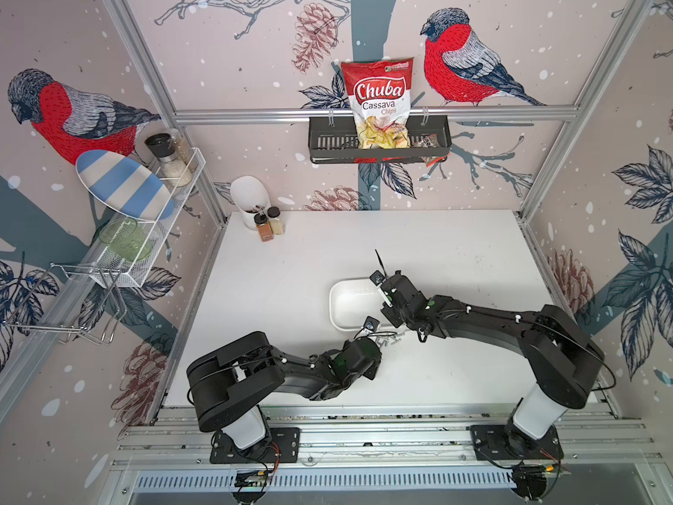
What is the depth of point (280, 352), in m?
0.54
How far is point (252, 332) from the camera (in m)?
0.51
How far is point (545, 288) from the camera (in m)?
1.03
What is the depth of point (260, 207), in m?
1.19
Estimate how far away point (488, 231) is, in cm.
119.0
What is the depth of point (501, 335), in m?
0.52
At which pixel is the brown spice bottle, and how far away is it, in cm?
(266, 233), 112.9 cm
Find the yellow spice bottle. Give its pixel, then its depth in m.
(275, 219), 1.121 m
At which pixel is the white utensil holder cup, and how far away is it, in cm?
(249, 194), 112.9 cm
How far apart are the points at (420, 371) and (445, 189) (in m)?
0.68
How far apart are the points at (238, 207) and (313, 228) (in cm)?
27.4
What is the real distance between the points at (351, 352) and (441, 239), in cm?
62.8
